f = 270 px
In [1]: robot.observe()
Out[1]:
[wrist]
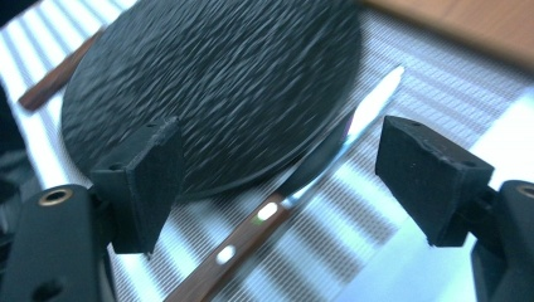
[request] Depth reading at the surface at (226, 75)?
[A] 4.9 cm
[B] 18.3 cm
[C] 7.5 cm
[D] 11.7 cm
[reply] B
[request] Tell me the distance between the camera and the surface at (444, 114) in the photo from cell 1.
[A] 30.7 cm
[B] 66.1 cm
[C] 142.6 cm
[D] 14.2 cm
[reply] D
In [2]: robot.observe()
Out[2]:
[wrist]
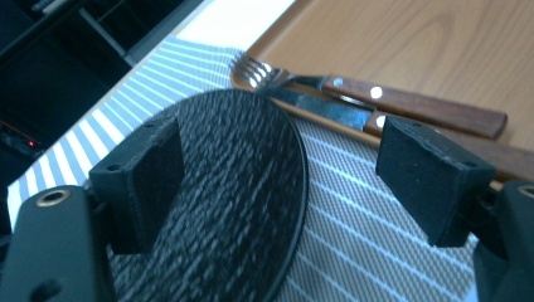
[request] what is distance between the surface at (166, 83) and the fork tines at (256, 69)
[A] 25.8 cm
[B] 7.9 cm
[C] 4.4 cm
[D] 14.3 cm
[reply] D
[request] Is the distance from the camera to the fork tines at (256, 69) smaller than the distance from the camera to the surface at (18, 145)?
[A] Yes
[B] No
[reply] A
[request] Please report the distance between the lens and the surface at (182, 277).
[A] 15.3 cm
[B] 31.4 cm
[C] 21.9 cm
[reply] A
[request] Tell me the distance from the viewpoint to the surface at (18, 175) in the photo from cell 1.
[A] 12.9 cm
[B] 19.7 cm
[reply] B
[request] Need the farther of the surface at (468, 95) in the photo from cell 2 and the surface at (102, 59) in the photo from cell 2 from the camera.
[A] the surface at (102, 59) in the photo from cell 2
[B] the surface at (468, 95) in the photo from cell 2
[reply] A
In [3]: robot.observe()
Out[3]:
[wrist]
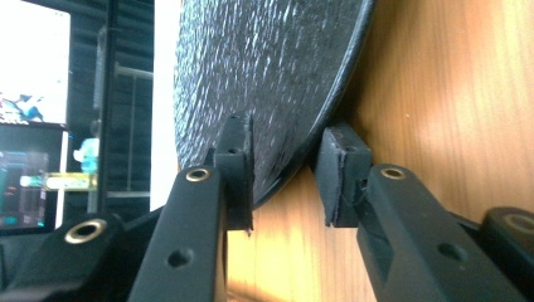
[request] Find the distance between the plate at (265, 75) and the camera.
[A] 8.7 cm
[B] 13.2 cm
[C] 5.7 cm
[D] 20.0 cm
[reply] B
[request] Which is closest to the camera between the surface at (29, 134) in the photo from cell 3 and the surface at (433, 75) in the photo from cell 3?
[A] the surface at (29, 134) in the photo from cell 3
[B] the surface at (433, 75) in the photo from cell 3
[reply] B
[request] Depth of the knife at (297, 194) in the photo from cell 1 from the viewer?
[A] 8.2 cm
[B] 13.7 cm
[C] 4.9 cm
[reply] B
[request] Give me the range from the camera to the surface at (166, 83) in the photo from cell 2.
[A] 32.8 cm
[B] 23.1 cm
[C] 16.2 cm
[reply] A
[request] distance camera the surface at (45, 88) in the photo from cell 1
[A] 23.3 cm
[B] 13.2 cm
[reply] A
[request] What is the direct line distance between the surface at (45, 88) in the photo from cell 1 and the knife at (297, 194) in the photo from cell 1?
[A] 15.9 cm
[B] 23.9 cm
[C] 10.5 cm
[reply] B
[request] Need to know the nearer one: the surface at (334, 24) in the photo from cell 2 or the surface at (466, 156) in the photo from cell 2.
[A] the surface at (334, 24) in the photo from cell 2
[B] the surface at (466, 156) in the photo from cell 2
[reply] B
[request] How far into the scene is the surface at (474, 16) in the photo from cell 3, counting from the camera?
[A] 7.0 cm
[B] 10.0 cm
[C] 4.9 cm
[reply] A
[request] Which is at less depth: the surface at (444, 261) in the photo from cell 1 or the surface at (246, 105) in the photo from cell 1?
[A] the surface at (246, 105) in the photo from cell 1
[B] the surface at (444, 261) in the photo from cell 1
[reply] B
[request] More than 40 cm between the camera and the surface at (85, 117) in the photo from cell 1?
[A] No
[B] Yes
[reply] A
